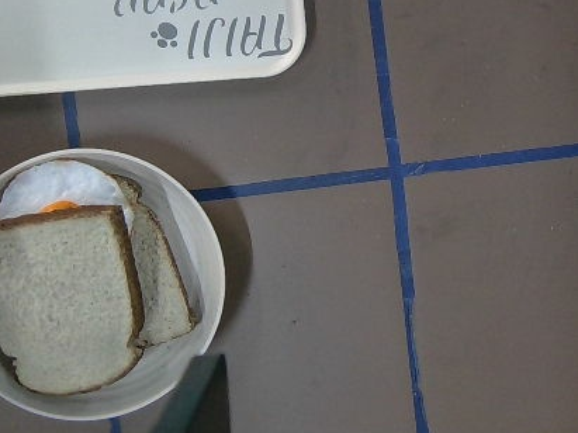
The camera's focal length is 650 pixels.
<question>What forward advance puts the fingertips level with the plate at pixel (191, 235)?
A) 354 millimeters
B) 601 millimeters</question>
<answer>A</answer>
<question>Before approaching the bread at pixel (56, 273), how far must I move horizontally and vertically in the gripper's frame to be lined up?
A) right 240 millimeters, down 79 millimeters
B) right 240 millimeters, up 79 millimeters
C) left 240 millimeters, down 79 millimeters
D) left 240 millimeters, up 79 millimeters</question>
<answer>C</answer>
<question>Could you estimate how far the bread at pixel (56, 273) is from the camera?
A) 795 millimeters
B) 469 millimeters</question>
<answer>B</answer>
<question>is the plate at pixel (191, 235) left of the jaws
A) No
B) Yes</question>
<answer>B</answer>
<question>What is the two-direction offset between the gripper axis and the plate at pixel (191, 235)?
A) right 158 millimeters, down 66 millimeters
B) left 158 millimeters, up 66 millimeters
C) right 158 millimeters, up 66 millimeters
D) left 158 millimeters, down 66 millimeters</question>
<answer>D</answer>
